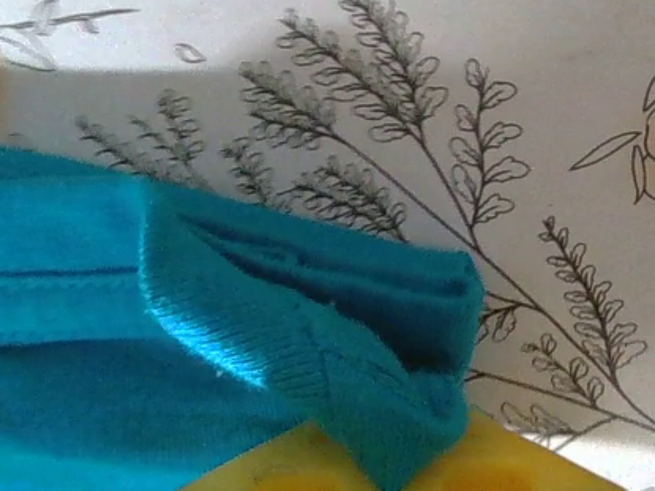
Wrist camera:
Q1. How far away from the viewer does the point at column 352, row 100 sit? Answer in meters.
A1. Close to 0.09 m.

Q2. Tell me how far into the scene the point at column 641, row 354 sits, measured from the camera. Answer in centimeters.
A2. The camera is 9 cm from the point at column 641, row 354.

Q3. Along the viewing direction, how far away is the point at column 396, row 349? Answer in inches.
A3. Somewhere near 3 in.

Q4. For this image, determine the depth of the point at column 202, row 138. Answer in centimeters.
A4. Roughly 10 cm from the viewpoint.

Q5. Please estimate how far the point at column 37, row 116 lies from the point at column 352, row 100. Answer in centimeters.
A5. I'd say 6 cm.

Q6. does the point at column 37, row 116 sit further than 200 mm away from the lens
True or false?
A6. false

